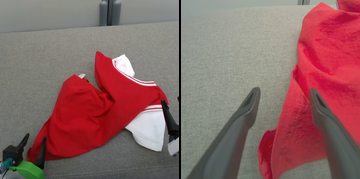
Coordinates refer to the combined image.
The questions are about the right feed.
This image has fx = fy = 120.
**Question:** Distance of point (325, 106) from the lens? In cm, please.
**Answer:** 8.4 cm

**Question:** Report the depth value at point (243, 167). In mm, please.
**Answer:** 119 mm

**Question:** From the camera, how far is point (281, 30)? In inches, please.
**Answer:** 9.6 in

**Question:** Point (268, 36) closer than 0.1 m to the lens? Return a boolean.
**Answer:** false

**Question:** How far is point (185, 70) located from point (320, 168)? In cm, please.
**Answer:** 21.5 cm

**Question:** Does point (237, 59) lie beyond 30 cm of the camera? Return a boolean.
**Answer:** false

